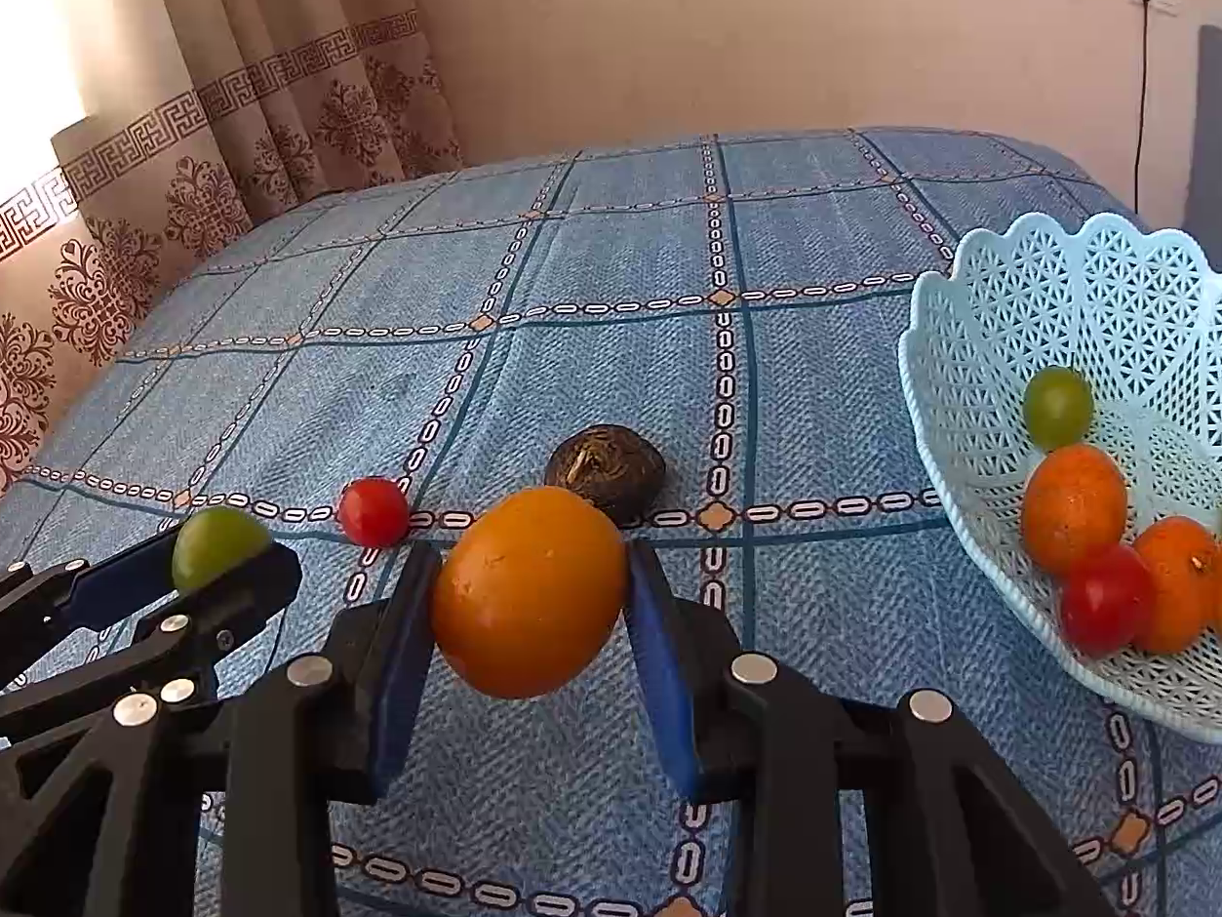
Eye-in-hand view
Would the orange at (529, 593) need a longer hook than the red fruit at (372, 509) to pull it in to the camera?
no
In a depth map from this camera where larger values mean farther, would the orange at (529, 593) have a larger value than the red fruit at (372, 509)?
no
